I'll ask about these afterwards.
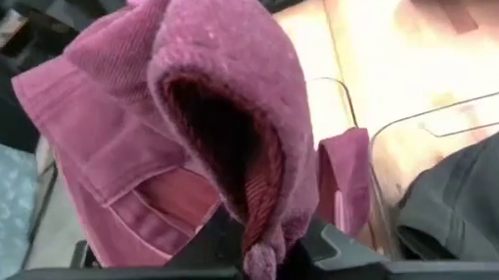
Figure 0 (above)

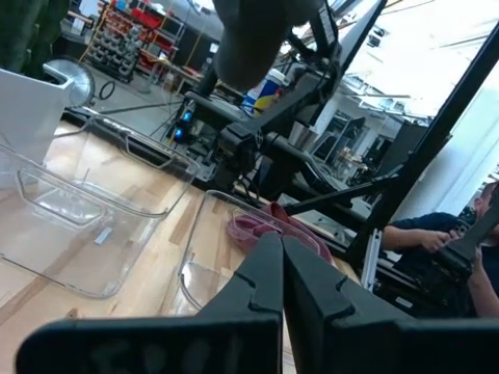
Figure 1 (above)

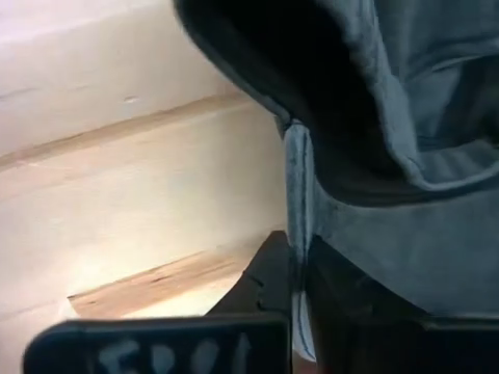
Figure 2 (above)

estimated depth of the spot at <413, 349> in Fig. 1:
3.6 cm
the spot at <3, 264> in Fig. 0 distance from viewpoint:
181.1 cm
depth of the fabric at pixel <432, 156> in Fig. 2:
13.1 cm
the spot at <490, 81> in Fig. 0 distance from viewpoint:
35.8 cm
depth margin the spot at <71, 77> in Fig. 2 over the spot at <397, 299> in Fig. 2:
4.0 cm
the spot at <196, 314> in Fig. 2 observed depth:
14.3 cm
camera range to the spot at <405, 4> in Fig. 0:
47.3 cm
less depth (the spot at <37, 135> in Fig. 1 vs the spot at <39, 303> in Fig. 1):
the spot at <39, 303> in Fig. 1
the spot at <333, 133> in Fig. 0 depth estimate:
41.3 cm
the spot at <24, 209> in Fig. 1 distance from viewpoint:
29.6 cm
